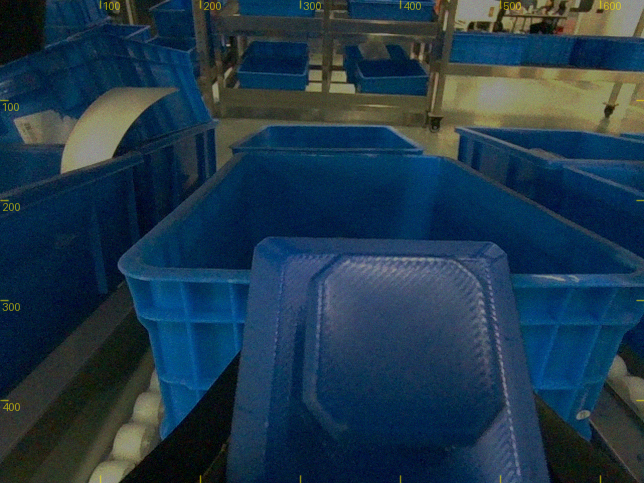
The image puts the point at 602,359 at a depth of 25 centimeters.
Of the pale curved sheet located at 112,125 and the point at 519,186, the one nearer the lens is the pale curved sheet located at 112,125.
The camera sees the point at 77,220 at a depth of 44 centimeters.
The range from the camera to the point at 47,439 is 31 centimeters.
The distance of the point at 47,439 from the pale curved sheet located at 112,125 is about 38 centimeters.
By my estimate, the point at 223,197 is 44 centimeters from the camera.
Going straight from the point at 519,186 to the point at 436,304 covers 71 centimeters.
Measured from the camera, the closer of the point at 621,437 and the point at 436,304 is the point at 436,304.
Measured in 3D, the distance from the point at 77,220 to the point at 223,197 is 16 centimeters.
